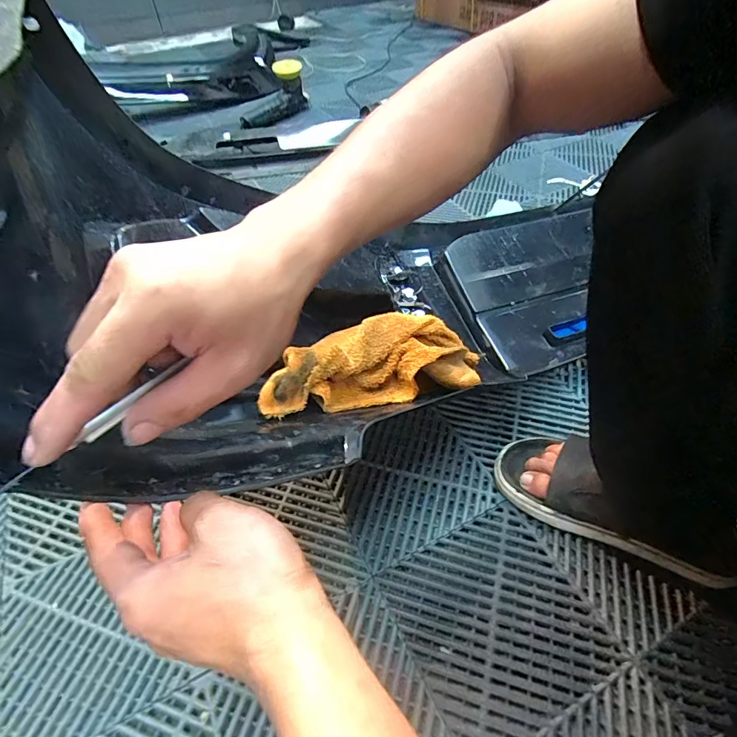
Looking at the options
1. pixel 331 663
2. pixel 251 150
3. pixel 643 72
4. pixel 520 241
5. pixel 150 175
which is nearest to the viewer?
pixel 331 663

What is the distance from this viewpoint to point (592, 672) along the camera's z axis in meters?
0.437

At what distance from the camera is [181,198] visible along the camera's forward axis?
559 millimetres

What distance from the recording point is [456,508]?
0.558m

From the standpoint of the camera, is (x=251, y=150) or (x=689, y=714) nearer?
(x=689, y=714)

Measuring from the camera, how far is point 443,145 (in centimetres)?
28.7

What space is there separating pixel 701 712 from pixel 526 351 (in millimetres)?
448

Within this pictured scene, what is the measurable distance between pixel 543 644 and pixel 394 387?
32.0 centimetres

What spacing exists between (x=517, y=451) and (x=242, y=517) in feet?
1.478

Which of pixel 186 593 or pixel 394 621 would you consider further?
pixel 394 621

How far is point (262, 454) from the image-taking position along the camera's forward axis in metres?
0.370

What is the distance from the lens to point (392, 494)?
577 mm

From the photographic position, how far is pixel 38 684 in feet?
1.470

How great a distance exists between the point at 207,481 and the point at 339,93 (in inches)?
69.20

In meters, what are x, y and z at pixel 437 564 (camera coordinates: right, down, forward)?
(0.082, 0.235, 0.513)

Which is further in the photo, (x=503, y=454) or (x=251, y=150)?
(x=251, y=150)

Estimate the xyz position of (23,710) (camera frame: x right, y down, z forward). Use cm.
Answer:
(-35.1, 34.8, 43.4)

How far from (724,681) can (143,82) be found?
2.017 metres

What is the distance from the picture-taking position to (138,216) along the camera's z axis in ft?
1.636

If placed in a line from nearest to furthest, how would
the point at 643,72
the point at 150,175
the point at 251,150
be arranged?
the point at 643,72 < the point at 150,175 < the point at 251,150

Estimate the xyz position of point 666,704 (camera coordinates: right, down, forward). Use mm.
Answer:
(291, 328, 418)

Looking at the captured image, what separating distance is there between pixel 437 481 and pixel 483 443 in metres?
0.091

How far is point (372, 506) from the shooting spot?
0.568m
